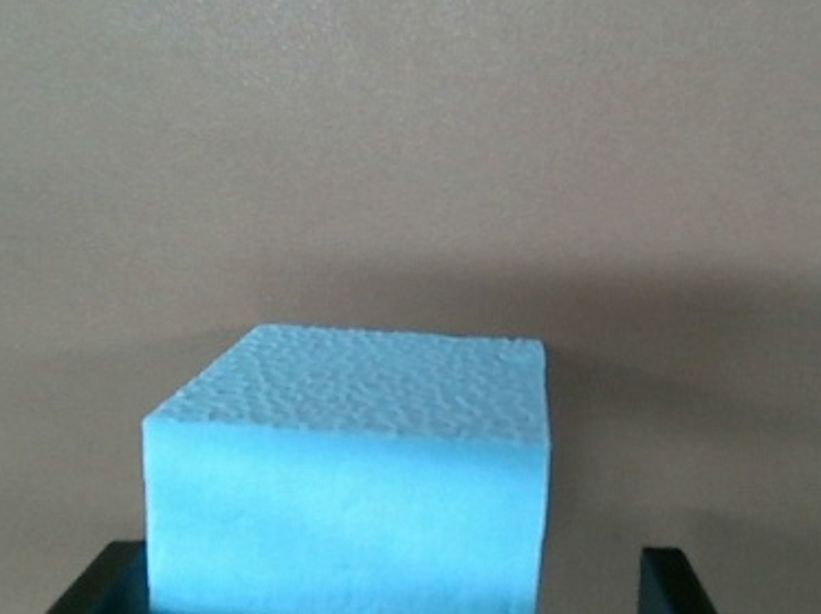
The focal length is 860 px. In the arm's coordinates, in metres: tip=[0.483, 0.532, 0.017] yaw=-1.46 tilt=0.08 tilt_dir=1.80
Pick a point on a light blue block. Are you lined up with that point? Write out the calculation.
Light blue block: at (348, 540)
Spot straight below the gripper: (405, 566)
Gap right in the image: about -0.002 m
Gap up in the image: about 0.024 m
Image right, in the arm's axes = (cos(yaw), sin(yaw)) = (cos(-1.46), sin(-1.46)) = (0.111, -0.994)
Image up, in the arm's axes = (-sin(yaw), cos(yaw)) = (0.994, 0.111)
Move = gap right * image right + gap up * image up = -0.002 * (0.111, -0.994) + 0.024 * (0.994, 0.111) = (0.024, 0.005) m
Target = tip + move = (0.483, 0.532) + (0.024, 0.005) = (0.507, 0.537) m
Distance to move = sqrt(0.024^2 + 0.005^2) = 0.025 m
Lined up (within 0.02 m)? 0.025 >= 0.02, so no
